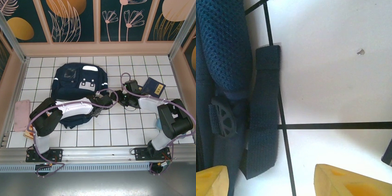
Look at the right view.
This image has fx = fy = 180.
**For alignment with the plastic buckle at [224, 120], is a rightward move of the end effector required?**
no

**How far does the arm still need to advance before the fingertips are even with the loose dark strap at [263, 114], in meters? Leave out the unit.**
0.059

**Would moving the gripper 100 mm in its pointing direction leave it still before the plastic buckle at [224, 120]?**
no

